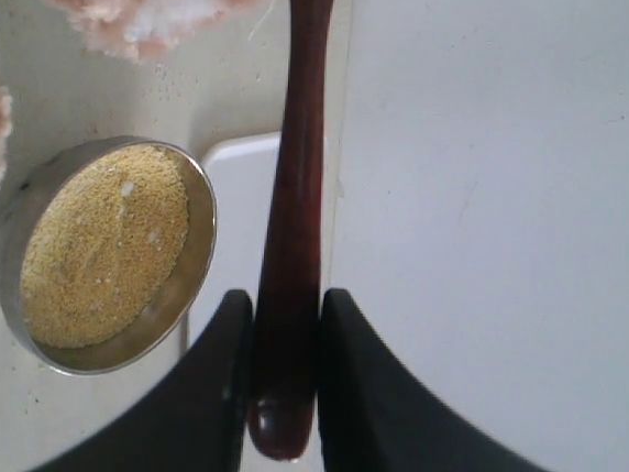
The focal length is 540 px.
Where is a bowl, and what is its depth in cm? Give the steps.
Location: (17, 224)
Edges: (29, 350), (177, 148)
Size in pixels = √((177 − 29)² + (350 − 148)²) = 250 px
True size ≈ 13.2 cm
Depth = focal length × true size / size in pixels = 540 × 13.2 / 250 = 28.5 cm
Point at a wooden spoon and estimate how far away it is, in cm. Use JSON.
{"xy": [285, 340], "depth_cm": 10.5}
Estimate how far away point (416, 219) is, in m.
0.580
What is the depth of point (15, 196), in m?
0.282
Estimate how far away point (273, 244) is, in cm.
11.0
